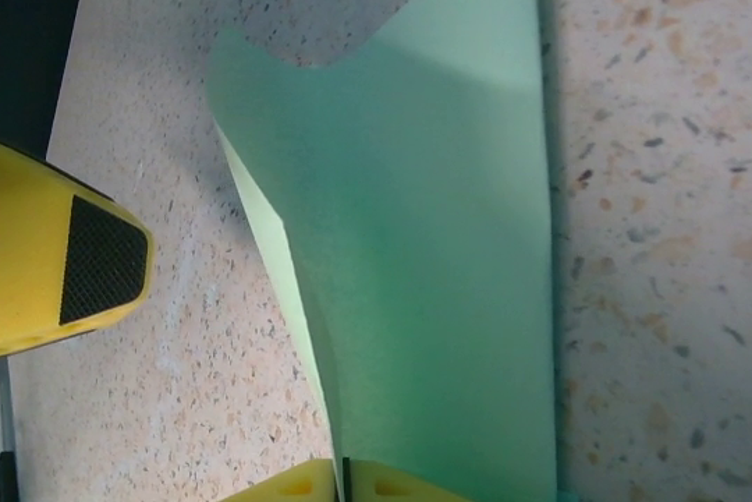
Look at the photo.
**Question:** After going 2.4 centimeters forward, am I still short of the mint-green paper sheet @ x=389, y=166? (Y/N)
**Answer:** Y

**Question:** Shift the hand to face the mint-green paper sheet @ x=389, y=166: how much over and up or down, in centimeters? No need to be exact. Answer in a sentence.
**Answer:** To line the gripper up with the mint-green paper sheet @ x=389, y=166, it should move 1 centimeter right and 4 centimeters up.

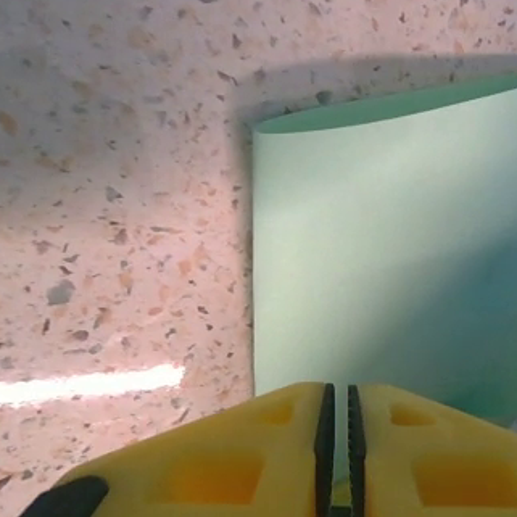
**Question:** After going 20 centimeters forward, am I still short of the green sheet @ x=400, y=205? (Y/N)
**Answer:** N

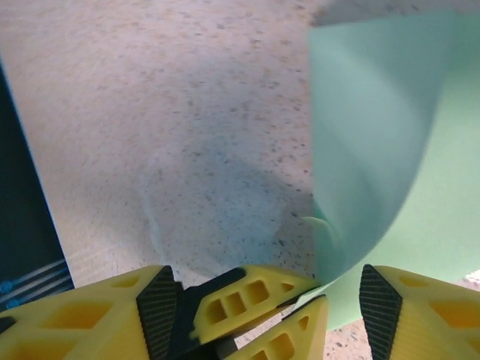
**Question:** After going 10 centimeters forward, am I still short of the mint-green paper sheet @ x=425, y=99? (Y/N)
**Answer:** N

